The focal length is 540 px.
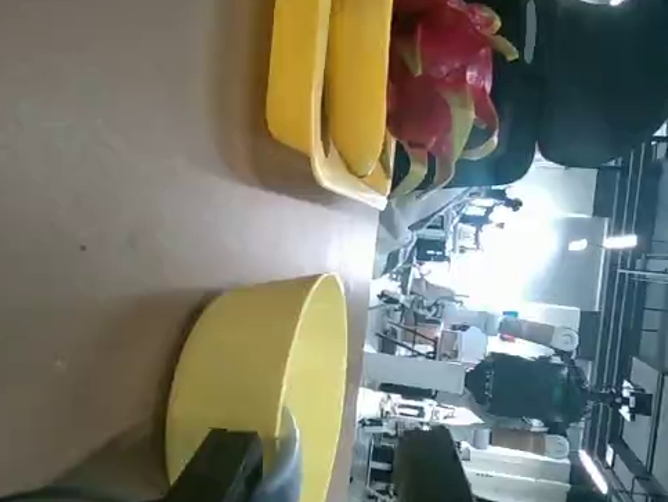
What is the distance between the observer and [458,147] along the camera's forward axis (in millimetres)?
362

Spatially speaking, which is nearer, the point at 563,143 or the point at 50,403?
the point at 50,403

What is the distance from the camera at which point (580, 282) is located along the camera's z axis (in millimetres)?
6255

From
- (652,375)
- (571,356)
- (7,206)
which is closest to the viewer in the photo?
(7,206)

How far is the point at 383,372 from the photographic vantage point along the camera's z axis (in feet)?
7.62

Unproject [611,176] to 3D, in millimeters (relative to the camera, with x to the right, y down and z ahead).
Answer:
(3265, -880, 6121)

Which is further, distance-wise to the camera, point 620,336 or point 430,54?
point 620,336

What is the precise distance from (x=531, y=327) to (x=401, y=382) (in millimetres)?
594

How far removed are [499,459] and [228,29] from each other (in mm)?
6731

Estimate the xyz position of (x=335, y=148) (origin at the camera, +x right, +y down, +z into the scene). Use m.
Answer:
(0.001, -0.067, 0.355)

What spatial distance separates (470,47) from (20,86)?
311 mm

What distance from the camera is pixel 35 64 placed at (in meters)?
0.13

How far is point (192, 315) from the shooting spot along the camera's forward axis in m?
0.21

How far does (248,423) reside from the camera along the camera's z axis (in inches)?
6.80

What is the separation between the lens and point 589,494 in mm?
5730

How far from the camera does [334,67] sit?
12.64 inches

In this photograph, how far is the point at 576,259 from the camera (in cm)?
625.7

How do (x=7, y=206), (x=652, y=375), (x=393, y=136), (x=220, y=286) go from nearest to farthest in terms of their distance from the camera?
(x=7, y=206)
(x=220, y=286)
(x=393, y=136)
(x=652, y=375)

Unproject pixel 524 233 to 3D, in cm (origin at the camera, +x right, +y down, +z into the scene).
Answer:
(227.9, -21.4, 627.2)

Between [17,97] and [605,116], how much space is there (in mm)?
846

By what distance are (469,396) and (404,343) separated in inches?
143.10

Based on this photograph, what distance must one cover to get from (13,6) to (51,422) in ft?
0.33

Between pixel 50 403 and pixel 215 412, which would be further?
pixel 215 412
